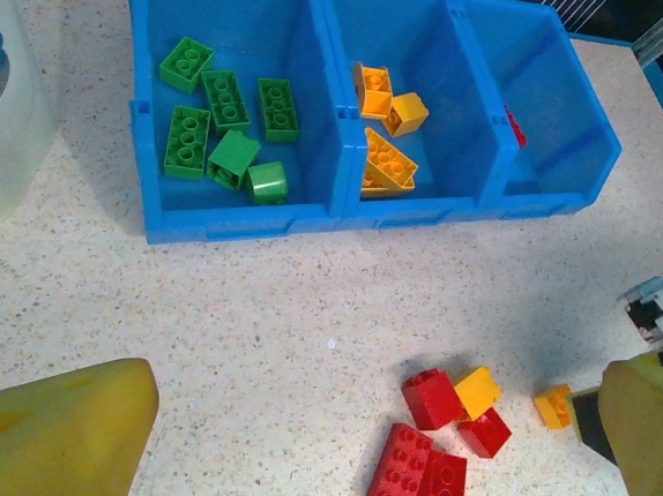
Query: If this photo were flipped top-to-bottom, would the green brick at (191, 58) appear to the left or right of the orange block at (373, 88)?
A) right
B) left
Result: B
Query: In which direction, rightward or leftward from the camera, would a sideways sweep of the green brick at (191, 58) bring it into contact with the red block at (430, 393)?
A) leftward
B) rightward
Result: B
